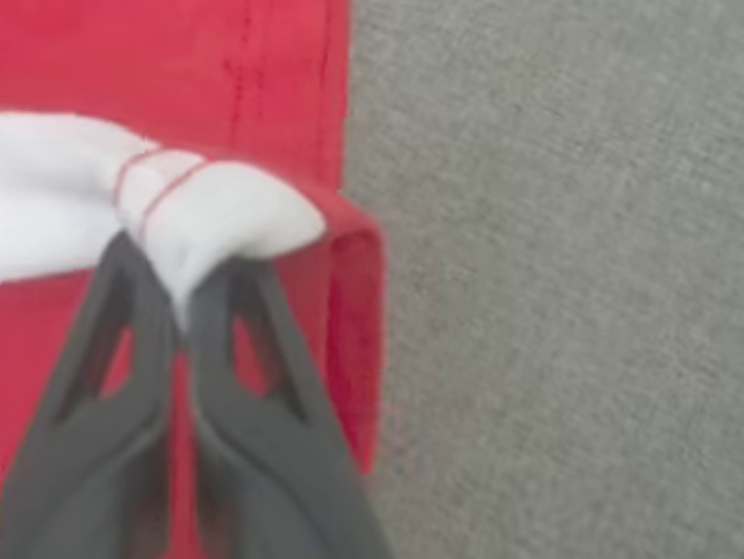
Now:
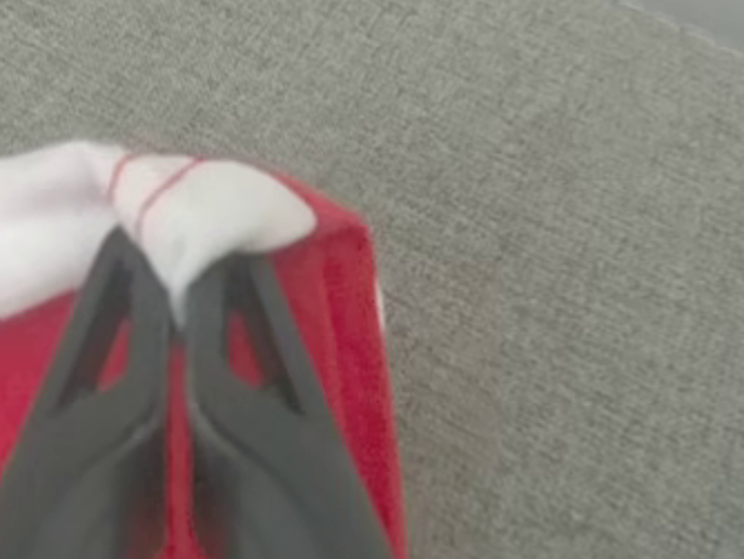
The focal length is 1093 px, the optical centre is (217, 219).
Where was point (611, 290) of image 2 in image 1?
out of view
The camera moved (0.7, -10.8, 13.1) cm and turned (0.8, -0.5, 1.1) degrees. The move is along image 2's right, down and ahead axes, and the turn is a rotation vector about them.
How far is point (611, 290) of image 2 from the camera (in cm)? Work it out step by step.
Same point in image 1: out of view, so can't triangulate
Estimated depth ≈ 15.8 cm
